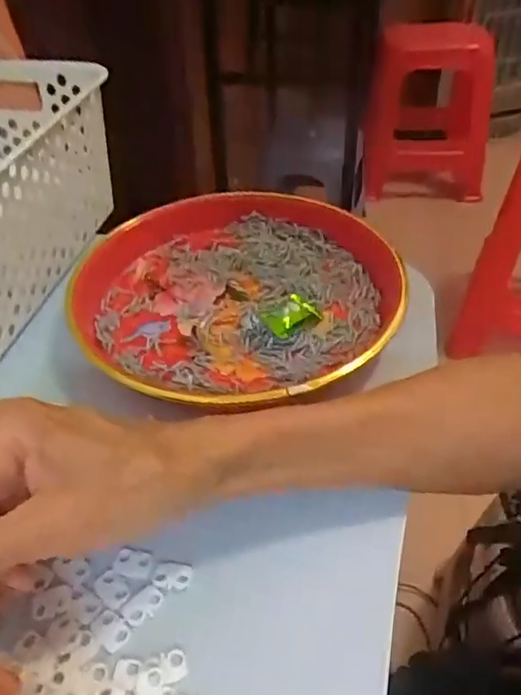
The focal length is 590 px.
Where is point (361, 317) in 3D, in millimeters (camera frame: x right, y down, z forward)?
(68, -20, 395)

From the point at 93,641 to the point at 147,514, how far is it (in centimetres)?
7.1

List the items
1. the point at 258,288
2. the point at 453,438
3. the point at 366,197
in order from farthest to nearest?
the point at 366,197, the point at 258,288, the point at 453,438

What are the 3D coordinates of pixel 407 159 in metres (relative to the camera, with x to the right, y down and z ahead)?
(0.529, -0.672, 2.134)

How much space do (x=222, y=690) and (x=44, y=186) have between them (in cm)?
32.2

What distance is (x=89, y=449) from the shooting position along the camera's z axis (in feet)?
0.747

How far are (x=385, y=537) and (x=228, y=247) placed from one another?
260 millimetres

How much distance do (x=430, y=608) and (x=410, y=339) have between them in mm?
776

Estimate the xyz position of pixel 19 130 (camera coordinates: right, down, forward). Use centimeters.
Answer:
(-20.9, -18.8, 51.5)

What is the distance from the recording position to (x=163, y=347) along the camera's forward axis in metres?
0.385

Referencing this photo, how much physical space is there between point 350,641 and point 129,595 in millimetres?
103

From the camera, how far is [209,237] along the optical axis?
1.560 feet

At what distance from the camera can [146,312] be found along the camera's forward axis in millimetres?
411

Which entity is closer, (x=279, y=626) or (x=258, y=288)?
(x=279, y=626)

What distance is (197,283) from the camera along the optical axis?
17.16 inches

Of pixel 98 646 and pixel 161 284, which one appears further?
pixel 161 284

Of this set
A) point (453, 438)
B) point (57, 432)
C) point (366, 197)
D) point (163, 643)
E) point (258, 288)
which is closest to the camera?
point (57, 432)

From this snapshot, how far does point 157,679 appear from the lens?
0.773 feet

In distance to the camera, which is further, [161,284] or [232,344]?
[161,284]

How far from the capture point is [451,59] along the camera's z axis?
6.396ft

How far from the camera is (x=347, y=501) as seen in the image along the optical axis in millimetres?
293

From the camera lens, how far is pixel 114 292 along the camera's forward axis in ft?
1.415

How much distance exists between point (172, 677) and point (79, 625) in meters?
0.049
